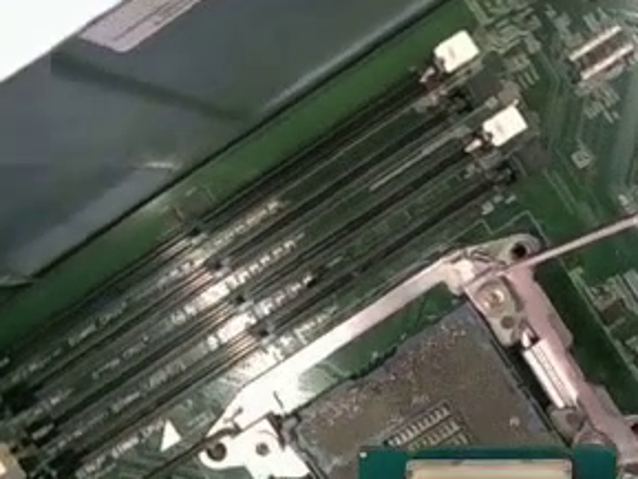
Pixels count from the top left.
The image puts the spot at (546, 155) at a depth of 21.7 centimetres.
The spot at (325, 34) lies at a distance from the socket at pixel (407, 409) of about 9.6 centimetres.
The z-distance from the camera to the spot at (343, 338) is 22.6 centimetres.
